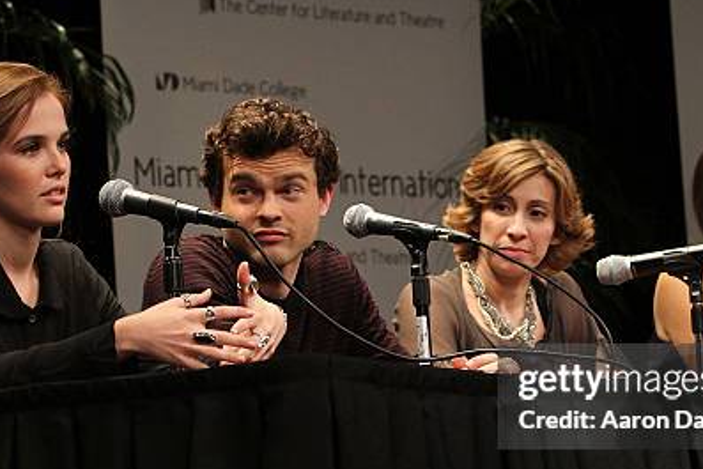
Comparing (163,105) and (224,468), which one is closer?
(224,468)

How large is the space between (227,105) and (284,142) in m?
3.76

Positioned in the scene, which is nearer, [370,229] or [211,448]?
[211,448]

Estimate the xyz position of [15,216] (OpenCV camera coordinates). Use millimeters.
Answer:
(-565, -30, 6512)

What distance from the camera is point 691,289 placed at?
6.67m

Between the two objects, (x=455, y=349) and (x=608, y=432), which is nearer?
(x=608, y=432)

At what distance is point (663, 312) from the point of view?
879 centimetres

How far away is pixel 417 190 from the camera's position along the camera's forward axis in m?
11.8

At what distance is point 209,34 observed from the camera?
442 inches

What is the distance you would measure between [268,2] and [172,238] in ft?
18.8

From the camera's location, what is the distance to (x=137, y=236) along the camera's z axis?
10657 mm

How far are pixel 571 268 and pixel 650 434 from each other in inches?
253

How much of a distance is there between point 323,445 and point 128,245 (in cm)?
565

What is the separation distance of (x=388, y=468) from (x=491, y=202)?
370 cm

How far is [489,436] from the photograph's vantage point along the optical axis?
5.39 m

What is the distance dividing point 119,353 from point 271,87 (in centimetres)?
575

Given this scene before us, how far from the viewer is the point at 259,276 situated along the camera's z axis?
744 centimetres

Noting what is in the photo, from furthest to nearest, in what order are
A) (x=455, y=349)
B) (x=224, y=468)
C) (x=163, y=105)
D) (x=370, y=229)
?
(x=163, y=105), (x=455, y=349), (x=370, y=229), (x=224, y=468)

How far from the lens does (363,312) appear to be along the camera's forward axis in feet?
25.3

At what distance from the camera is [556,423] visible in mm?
5529

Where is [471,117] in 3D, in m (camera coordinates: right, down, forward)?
(0.38, -0.37, 12.20)

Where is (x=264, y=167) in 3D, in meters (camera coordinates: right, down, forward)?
(-0.16, -0.13, 7.37)

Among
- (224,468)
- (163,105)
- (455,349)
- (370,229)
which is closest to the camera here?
(224,468)
